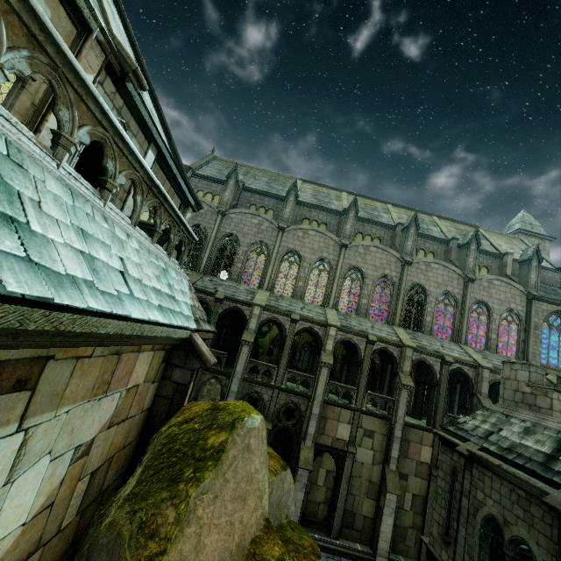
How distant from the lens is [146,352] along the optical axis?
5.19 m

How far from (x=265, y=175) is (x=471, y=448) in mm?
33003

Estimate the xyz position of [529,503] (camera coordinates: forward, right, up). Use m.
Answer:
(7.96, 7.06, -6.33)

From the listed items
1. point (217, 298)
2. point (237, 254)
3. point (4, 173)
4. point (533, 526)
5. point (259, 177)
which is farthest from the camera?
point (259, 177)

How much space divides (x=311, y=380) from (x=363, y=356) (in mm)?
4474

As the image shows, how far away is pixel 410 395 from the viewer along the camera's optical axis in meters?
24.0

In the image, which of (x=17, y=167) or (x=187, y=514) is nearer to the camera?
(x=17, y=167)

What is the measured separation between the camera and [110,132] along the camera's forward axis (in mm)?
4102

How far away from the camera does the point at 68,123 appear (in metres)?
3.43

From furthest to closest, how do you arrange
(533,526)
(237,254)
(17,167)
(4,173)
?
(237,254) → (533,526) → (17,167) → (4,173)

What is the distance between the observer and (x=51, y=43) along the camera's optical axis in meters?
2.91

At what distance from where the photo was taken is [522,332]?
25.5 metres

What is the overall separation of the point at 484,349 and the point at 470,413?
6.83 meters

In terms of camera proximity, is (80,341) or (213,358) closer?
(80,341)

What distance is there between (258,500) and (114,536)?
1.99 m

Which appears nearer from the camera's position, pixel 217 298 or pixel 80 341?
pixel 80 341

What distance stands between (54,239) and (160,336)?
2441 millimetres

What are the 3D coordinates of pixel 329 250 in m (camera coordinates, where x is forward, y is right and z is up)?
(26.34, 4.57, 2.84)

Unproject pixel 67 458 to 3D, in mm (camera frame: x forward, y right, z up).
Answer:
(3645, -2762, -2318)

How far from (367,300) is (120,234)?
2362 cm

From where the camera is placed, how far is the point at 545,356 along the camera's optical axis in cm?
2950

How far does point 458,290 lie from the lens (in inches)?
1027

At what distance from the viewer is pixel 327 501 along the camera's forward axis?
19125mm
